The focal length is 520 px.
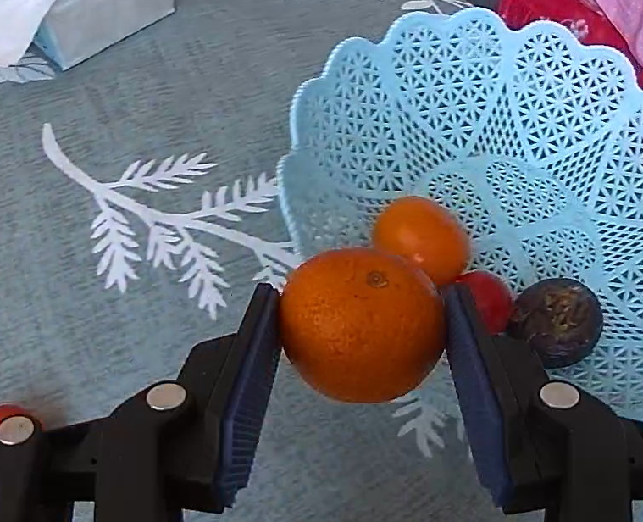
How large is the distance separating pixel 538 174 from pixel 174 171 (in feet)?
0.63

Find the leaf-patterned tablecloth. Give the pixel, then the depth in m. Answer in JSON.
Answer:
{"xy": [30, 241], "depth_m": 0.215}

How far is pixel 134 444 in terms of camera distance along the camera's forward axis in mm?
73

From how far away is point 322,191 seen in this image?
0.708ft

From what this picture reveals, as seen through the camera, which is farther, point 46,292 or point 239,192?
point 239,192

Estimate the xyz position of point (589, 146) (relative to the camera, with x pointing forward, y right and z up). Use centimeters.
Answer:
(25.7, 14.8, 5.9)

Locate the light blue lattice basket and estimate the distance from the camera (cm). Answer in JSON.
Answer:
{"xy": [606, 113], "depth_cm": 25.0}

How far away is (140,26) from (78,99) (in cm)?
7.4

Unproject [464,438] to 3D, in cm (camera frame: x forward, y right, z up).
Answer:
(19.5, 5.5, -7.2)

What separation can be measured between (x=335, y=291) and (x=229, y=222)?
134 mm

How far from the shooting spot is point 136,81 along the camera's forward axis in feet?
0.90

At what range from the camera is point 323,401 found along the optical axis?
0.653 feet

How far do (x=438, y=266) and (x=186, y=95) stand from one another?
17.0cm

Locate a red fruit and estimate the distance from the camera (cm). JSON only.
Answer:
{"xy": [491, 297], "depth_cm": 20.0}

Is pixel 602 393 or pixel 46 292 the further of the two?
pixel 46 292

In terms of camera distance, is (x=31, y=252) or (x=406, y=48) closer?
(x=31, y=252)

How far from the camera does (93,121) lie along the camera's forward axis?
255 millimetres

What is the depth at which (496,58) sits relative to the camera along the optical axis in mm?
259

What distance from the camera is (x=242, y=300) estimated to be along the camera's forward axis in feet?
0.71

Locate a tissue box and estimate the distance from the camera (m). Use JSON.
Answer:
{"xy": [89, 3], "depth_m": 0.253}

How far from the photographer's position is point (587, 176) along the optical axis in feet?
0.84

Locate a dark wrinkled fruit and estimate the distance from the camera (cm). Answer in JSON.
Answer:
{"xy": [557, 321], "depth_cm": 19.5}
